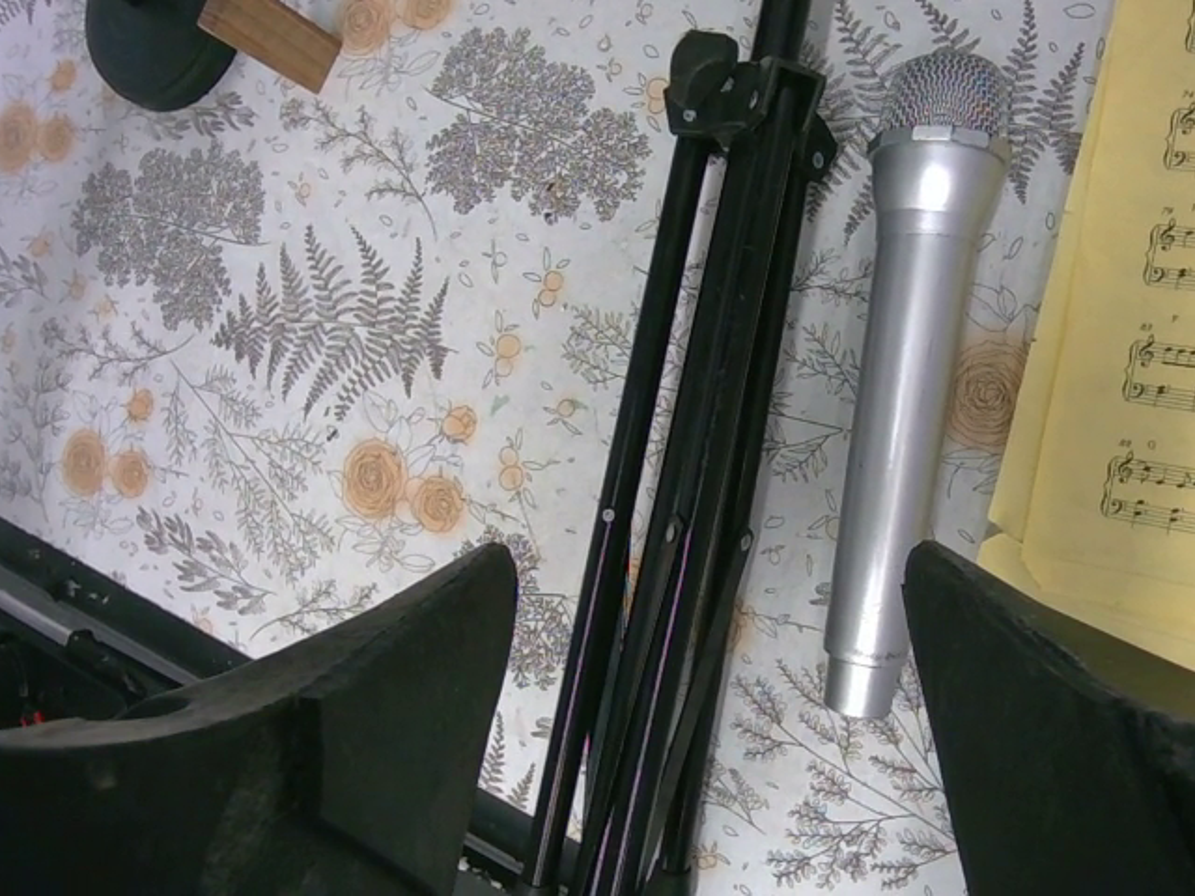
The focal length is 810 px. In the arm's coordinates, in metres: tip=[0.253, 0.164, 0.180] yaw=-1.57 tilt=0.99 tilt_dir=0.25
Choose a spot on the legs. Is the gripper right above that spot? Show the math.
Legs: pixel (699, 432)
Spot straight below the gripper: (858, 534)
Gap right in the image ~ -0.047 m
Gap up in the image ~ 0.035 m
Image right, in the arm's axes = (cos(yaw), sin(yaw)) = (cos(-1.57), sin(-1.57)) = (0.001, -1.000)
Image up, in the arm's axes = (-sin(yaw), cos(yaw)) = (1.000, 0.001)
Move = gap right * image right + gap up * image up = -0.047 * (0.001, -1.000) + 0.035 * (1.000, 0.001) = (0.035, 0.047) m
Goal = tip + move = (0.253, 0.164) + (0.035, 0.047) = (0.288, 0.211) m
Distance to move = sqrt(0.035**2 + 0.047**2) = 0.059 m
Lined up (within 0.02 m)? 0.059 >= 0.02, so no
